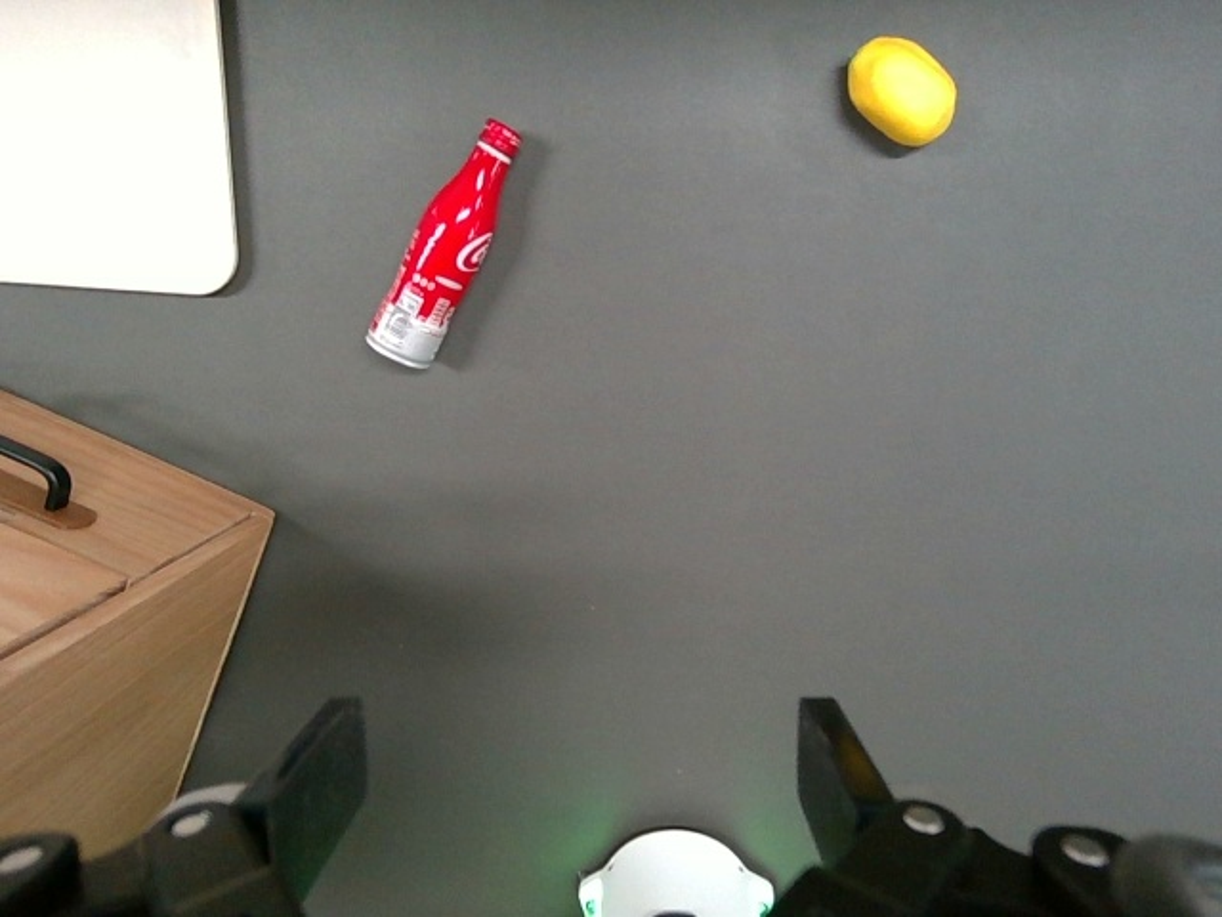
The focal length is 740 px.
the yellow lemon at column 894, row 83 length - 8.1 cm
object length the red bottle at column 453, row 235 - 18.7 cm
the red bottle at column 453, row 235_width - 5.2 cm
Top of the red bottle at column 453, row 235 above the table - 4.4 cm
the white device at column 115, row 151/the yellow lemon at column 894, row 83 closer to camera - the yellow lemon
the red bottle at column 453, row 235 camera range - 52.7 cm
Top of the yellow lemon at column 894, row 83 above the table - 4.5 cm
